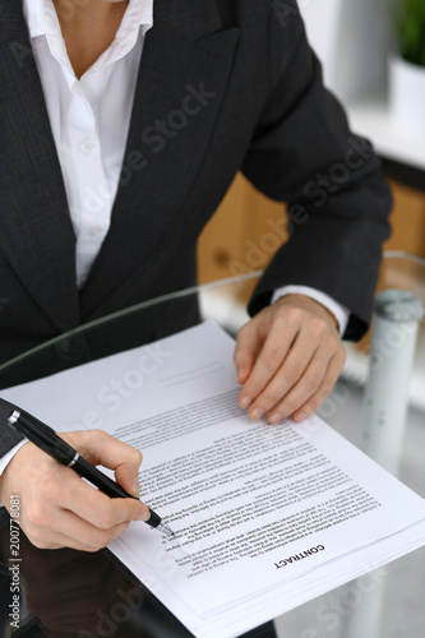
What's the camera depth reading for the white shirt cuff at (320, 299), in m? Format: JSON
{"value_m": 1.44}

